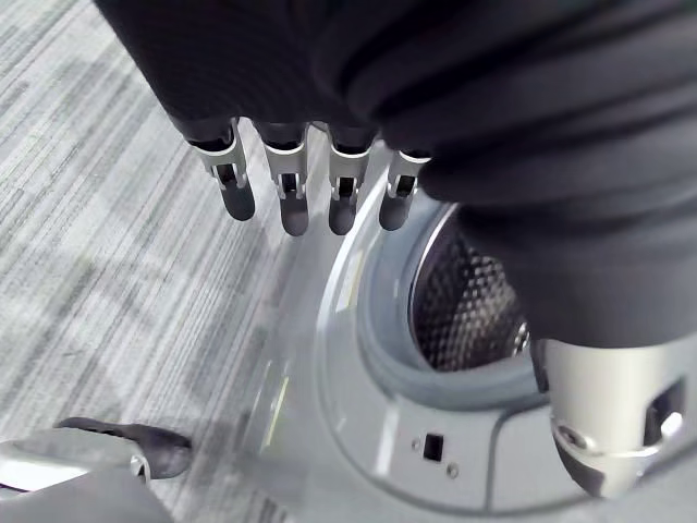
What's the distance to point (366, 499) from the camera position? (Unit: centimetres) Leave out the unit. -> 24.3
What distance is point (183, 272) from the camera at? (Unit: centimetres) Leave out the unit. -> 55.9
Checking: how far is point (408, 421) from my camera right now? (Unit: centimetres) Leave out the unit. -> 24.5
